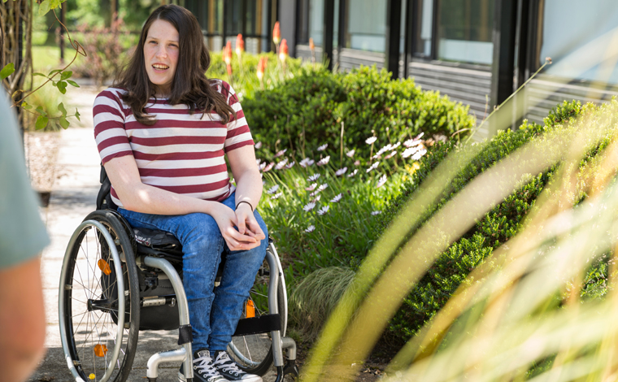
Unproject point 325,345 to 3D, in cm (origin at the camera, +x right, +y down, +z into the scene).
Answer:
(7, 68, 291)

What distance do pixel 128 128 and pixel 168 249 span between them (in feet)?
1.59

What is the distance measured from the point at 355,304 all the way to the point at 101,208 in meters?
1.16

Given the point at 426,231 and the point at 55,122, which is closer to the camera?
the point at 426,231

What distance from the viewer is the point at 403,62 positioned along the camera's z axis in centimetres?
821

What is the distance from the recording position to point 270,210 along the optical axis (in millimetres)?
4008

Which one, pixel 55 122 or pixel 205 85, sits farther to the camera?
pixel 55 122

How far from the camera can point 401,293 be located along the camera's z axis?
8.57 ft

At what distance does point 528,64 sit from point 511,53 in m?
0.23

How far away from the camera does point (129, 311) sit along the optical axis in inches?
91.2

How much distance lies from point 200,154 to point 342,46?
27.5ft

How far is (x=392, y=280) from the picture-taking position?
265 centimetres

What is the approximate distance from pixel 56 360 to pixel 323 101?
119 inches

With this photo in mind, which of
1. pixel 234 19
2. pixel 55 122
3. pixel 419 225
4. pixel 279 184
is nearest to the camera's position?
pixel 419 225

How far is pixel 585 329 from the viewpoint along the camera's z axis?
213 centimetres

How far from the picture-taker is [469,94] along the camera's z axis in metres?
6.78

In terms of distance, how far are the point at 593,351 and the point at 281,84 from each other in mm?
4502

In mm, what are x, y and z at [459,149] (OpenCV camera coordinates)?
(660, -183, 2904)

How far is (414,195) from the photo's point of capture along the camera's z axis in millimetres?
2783

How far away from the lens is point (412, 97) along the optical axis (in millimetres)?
5277

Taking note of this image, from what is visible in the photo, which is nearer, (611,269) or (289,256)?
(611,269)

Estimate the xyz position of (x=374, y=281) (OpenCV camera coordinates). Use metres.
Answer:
(0.27, 0.38, 2.79)

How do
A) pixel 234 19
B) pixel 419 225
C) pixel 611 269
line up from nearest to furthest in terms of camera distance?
pixel 611 269
pixel 419 225
pixel 234 19
